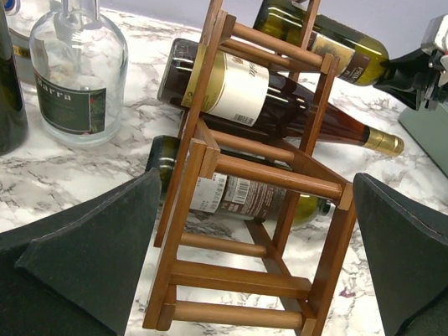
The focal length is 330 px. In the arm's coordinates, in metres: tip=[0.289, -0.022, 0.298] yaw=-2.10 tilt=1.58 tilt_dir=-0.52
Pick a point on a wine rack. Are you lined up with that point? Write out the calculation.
Wine rack: pixel (306, 300)
Spot straight below the gripper: (193, 270)
Error right in the picture ≈ 0.093 m
Error up in the picture ≈ -0.010 m
Picture right, in the arm's axes = (cos(yaw), sin(yaw)) = (cos(-2.10), sin(-2.10)) = (-0.505, -0.863)
Picture up, in the arm's axes = (-sin(yaw), cos(yaw)) = (0.863, -0.505)
Move = error right · picture right + error up · picture up = 0.093 · (-0.505, -0.863) + (-0.010) · (0.863, -0.505) = (-0.056, -0.075) m
Goal = tip + move = (0.289, -0.022) + (-0.056, -0.075) = (0.233, -0.097) m
Distance to move = √((-0.056)² + (-0.075)²) = 0.094 m
Lined up (within 0.02 m)? 0.094 ≥ 0.02, so no
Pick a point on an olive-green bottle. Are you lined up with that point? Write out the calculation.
Olive-green bottle: pixel (226, 195)
Spot straight below the gripper: (193, 270)
Error right in the picture ≈ 0.032 m
Error up in the picture ≈ 0.100 m
Picture right, in the arm's axes = (cos(yaw), sin(yaw)) = (cos(-2.10), sin(-2.10)) = (-0.505, -0.863)
Picture up, in the arm's axes = (-sin(yaw), cos(yaw)) = (0.863, -0.505)
Move = error right · picture right + error up · picture up = 0.032 · (-0.505, -0.863) + 0.100 · (0.863, -0.505) = (0.070, -0.078) m
Goal = tip + move = (0.289, -0.022) + (0.070, -0.078) = (0.359, -0.100) m
Distance to move = √(0.070² + (-0.078)²) = 0.105 m
Lined up (within 0.02 m)? 0.105 ≥ 0.02, so no
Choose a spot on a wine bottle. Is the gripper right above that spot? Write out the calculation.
Wine bottle: pixel (362, 54)
Spot straight below the gripper: (193, 270)
Error right in the picture ≈ 0.185 m
Error up in the picture ≈ 0.313 m
Picture right, in the arm's axes = (cos(yaw), sin(yaw)) = (cos(-2.10), sin(-2.10)) = (-0.505, -0.863)
Picture up, in the arm's axes = (-sin(yaw), cos(yaw)) = (0.863, -0.505)
Move = error right · picture right + error up · picture up = 0.185 · (-0.505, -0.863) + 0.313 · (0.863, -0.505) = (0.177, -0.318) m
Goal = tip + move = (0.289, -0.022) + (0.177, -0.318) = (0.466, -0.340) m
Distance to move = √(0.177² + (-0.318)²) = 0.364 m
Lined up (within 0.02 m)? 0.364 ≥ 0.02, so no
